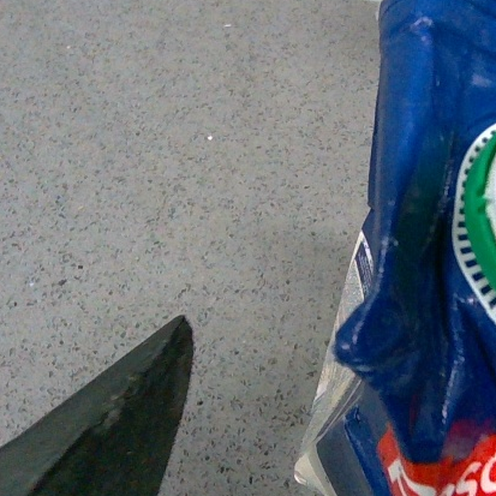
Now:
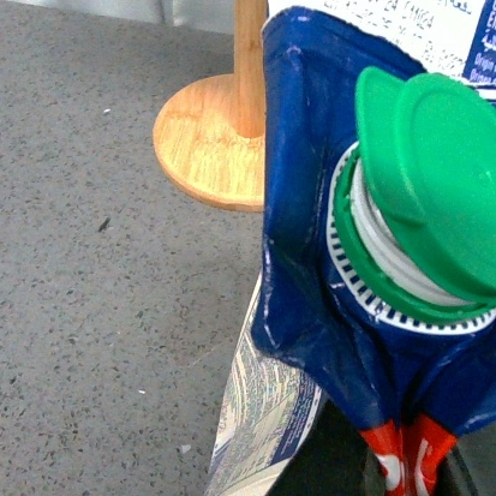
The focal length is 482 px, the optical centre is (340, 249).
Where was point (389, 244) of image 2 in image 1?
moved
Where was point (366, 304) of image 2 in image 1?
moved
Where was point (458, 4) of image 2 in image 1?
moved
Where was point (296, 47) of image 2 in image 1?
moved
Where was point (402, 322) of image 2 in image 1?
moved
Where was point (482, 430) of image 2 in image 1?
on the gripper
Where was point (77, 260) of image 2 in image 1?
hidden
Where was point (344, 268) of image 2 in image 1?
moved
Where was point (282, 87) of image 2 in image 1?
moved
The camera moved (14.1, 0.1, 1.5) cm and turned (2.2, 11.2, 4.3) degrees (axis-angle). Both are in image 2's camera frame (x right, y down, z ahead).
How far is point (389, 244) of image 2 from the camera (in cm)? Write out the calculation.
Match in image 1: it moved, so can't triangulate
Depth by eye ~ 5.8 cm
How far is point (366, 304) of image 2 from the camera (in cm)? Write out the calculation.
Match in image 1: it moved, so can't triangulate
Depth by eye ~ 6.4 cm
